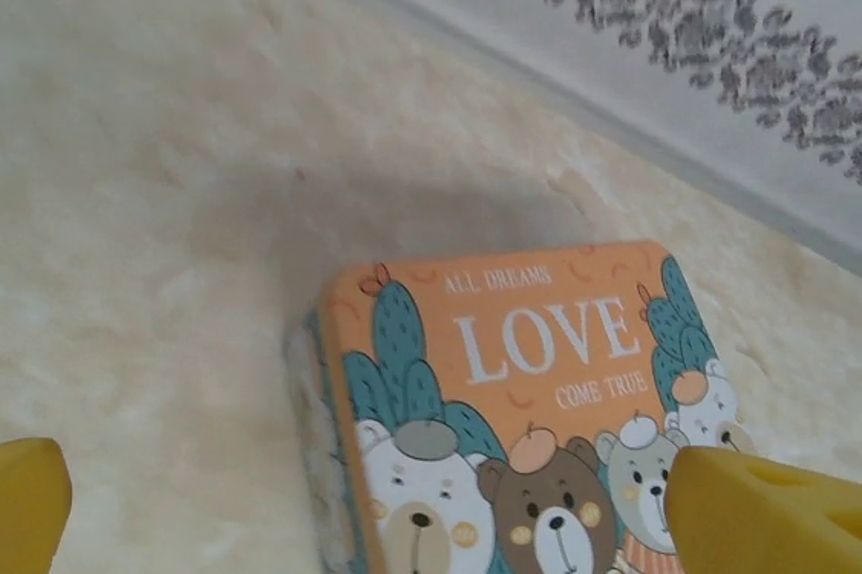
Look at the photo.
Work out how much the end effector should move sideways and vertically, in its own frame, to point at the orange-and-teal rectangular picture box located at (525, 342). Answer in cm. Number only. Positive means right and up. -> 6.1, -5.8
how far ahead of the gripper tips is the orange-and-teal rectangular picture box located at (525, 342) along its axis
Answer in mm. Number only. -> 122
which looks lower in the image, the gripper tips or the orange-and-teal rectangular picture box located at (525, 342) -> the gripper tips
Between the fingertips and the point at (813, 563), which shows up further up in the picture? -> the fingertips
